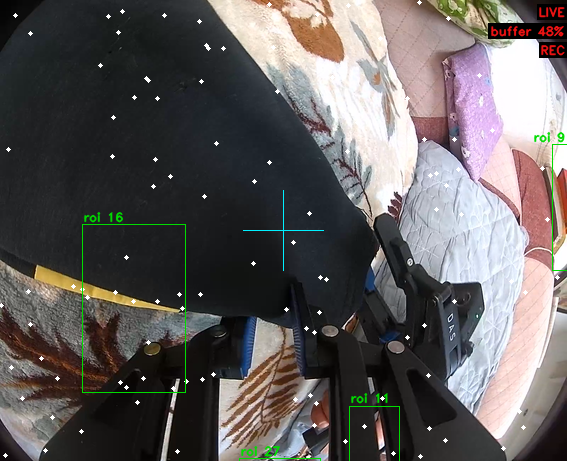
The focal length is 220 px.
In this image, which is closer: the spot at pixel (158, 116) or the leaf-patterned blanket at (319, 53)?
the spot at pixel (158, 116)
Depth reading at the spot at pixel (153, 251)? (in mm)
about 69 mm
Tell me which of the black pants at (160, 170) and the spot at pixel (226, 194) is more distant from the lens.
the spot at pixel (226, 194)
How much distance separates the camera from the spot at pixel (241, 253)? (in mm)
about 97 mm
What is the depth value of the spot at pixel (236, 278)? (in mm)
about 96 mm
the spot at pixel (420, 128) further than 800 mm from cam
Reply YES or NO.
NO
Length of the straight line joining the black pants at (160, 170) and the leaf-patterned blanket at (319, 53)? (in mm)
about 142 mm
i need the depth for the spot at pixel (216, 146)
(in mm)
about 81 mm
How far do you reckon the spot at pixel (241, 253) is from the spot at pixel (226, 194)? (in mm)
about 27 mm
